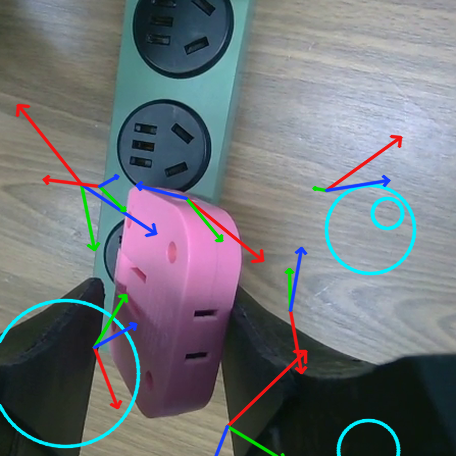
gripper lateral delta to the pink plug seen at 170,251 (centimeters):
0.5 right
